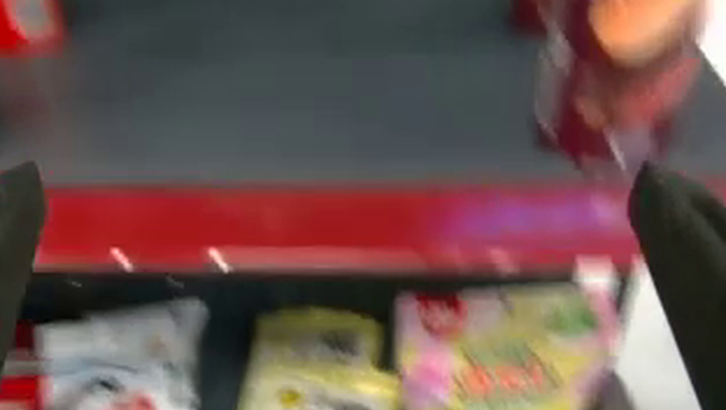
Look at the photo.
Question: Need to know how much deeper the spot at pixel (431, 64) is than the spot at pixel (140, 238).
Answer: 9 cm

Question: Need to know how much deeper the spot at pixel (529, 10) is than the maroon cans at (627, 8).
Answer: 16 cm

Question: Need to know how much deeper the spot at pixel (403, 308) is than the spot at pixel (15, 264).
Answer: 52 cm

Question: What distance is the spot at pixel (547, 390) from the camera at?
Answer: 65 cm

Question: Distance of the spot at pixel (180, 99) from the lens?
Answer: 46 cm

